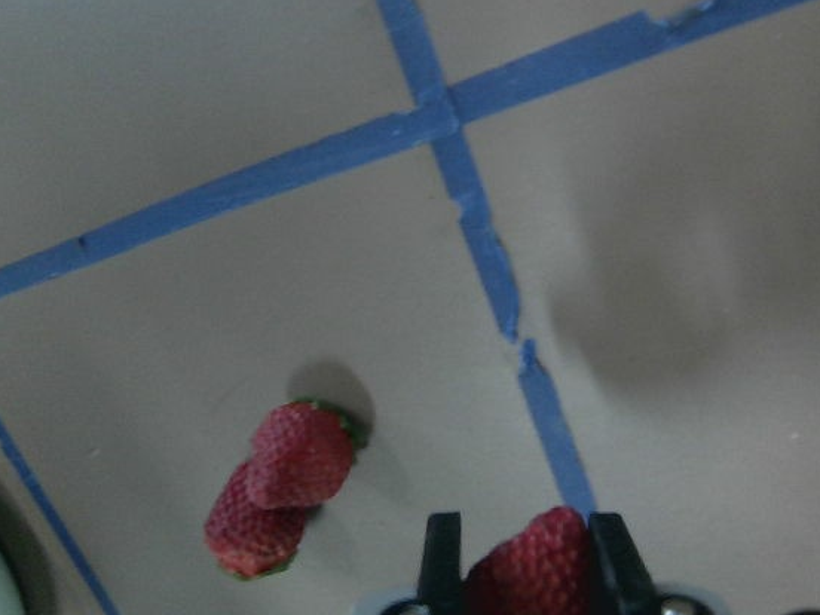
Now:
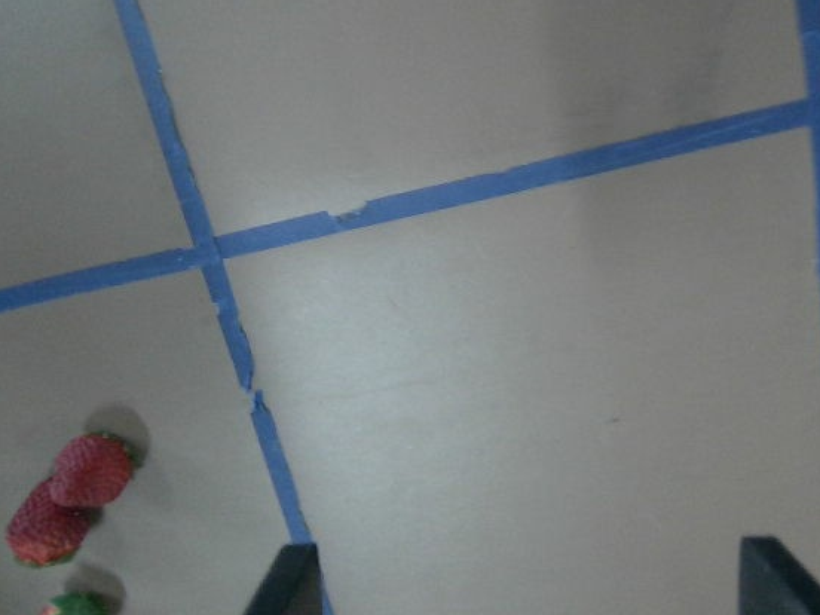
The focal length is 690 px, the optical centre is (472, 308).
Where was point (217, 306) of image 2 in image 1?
[458, 206]
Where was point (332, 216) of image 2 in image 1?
[655, 19]
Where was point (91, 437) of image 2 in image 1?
[296, 408]
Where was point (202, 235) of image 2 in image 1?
[429, 86]
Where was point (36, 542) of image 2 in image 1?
[240, 549]
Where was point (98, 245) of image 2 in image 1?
[277, 124]
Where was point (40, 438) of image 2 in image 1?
[237, 407]
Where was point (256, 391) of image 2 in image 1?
[525, 340]
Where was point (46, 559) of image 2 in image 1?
[255, 570]
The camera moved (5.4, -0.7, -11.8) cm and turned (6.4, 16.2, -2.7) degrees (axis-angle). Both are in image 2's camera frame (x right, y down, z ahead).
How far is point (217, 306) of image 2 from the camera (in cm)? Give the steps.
In image 1: (458, 206)
Lens distortion: small
Corrected for the turn = (458, 206) rotated by (-6.4, -16.2, 2.7) degrees = (261, 276)
Shift in x = 261 − 217 = 44 px
Pixels from centre = 261 − 472 = -211 px
Depth = (focal length × move right − pixels from centre × move ahead) ÷ shift = (690 × 5.4 − (-211) × (-11.8)) ÷ 44 = (3726 − 2489.8) ÷ 44 = 1236.2 ÷ 44 = 28.1 cm
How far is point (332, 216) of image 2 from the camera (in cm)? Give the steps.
In image 1: (655, 19)
Lens distortion: small
Corrected for the turn = (655, 19) rotated by (-6.4, -16.2, 2.7) degrees = (463, 118)
Shift in x = 463 − 332 = 131 px
Pixels from centre = 463 − 472 = -9 px
Depth = (focal length × move right − pixels from centre × move ahead) ÷ shift = (690 × 5.4 − (-9) × (-11.8)) ÷ 131 = (3726 − 106.2) ÷ 131 = 3619.8 ÷ 131 = 27.6 cm
